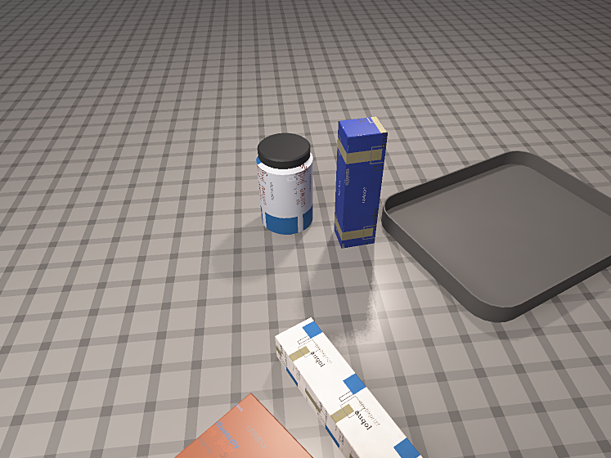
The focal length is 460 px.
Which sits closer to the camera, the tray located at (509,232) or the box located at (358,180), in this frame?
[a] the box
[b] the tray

a

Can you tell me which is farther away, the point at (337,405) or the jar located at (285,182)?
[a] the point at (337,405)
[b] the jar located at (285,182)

b

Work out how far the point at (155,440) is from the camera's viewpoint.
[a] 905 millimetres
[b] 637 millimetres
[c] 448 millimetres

c

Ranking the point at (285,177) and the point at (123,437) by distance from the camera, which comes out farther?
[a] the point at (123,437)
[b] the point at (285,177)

b

